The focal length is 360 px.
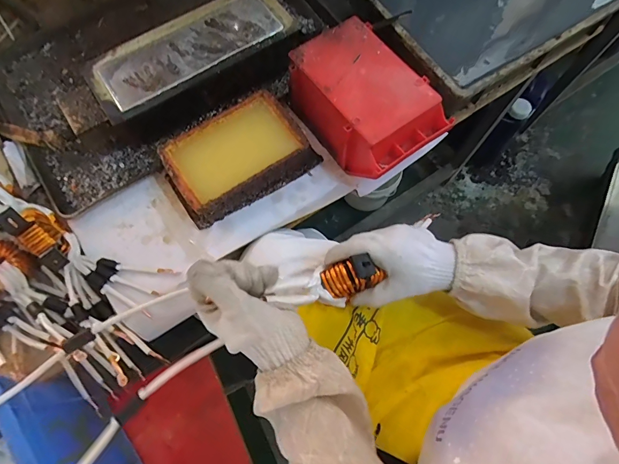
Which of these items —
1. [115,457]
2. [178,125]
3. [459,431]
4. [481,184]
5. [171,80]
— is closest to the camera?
[459,431]

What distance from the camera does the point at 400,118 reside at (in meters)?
0.506

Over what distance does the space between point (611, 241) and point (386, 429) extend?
148.6cm

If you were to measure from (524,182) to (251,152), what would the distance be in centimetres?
131.4

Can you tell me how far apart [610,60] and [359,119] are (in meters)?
1.777

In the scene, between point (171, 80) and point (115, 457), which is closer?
point (115, 457)

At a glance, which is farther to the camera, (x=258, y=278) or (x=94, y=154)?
(x=94, y=154)

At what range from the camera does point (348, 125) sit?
505 millimetres

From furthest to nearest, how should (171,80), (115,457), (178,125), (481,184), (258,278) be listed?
(481,184)
(178,125)
(171,80)
(115,457)
(258,278)

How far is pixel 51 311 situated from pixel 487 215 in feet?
4.628

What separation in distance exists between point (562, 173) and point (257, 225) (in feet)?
4.936

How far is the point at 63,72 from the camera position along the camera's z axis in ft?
2.218

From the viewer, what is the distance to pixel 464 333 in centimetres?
45.0

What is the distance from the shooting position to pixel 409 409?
0.414 metres

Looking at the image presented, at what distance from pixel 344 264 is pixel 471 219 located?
116.5cm

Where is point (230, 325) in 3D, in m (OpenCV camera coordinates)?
(-0.071, 0.085, 0.328)

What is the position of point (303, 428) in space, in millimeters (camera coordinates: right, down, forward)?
(-5, 175, 324)

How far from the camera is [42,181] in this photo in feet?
1.941

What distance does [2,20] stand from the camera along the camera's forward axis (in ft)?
2.419

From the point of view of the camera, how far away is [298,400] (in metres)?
0.317

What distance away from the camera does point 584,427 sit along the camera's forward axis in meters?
0.215

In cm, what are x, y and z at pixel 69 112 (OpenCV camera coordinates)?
(-37.5, -18.7, 56.4)

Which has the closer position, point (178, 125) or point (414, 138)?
point (414, 138)
